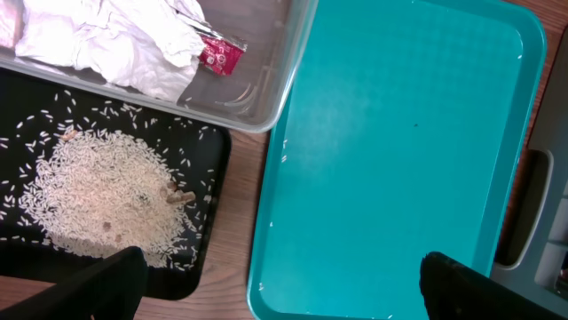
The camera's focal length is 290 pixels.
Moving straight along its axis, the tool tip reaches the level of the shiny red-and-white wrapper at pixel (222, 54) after 21 cm.
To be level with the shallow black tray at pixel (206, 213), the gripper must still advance 19 cm.
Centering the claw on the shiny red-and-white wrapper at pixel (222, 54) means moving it 6 cm to the left and 4 cm up.
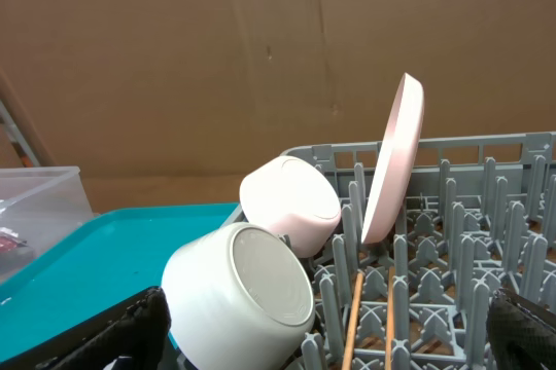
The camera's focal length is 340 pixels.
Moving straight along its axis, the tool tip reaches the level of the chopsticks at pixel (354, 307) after 16 cm.
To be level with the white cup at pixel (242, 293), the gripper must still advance 9 cm.
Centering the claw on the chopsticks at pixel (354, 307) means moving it 2 cm to the right and 16 cm down.
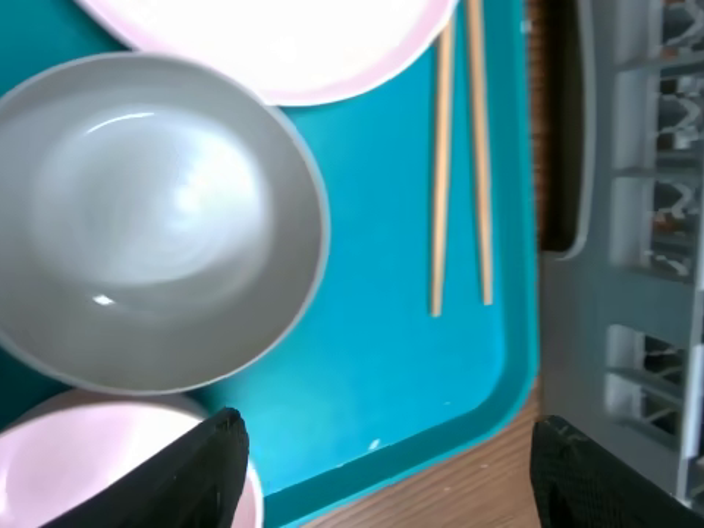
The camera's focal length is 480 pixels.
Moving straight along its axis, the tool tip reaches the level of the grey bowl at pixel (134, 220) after 12 cm.
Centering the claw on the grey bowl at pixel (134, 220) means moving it 11 cm to the left and 0 cm up.
